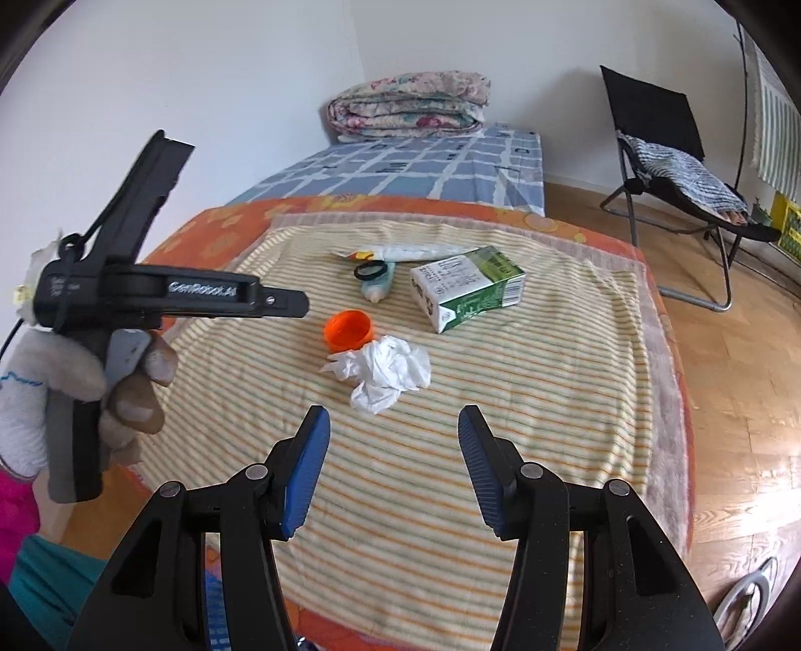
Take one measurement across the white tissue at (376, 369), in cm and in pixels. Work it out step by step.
Real span ~ 5.4 cm
Endpoints: (368, 343), (389, 406)
Apparent span = sqrt((389 - 368)**2 + (406 - 343)**2) = 66 px
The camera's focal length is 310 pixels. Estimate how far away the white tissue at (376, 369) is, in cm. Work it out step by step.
Distance = focal length * real span / apparent span = 310 * 5.4 / 66 = 25.4 cm
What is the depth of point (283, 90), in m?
0.931
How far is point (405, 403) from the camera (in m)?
0.254
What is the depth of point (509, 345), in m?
0.281
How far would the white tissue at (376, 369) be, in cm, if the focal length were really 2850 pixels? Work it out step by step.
Distance = focal length * real span / apparent span = 2850 * 5.4 / 66 = 233.2 cm
